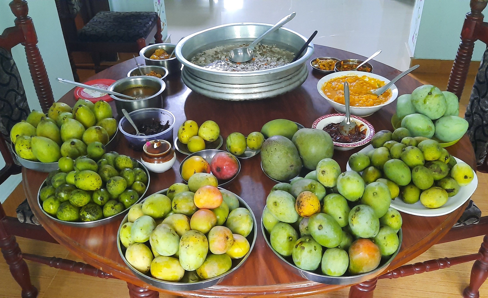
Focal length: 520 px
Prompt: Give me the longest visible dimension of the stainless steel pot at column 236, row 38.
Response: 60 centimeters

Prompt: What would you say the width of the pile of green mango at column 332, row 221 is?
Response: 33 centimeters

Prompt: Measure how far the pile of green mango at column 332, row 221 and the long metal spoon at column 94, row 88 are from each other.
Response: 106 centimeters

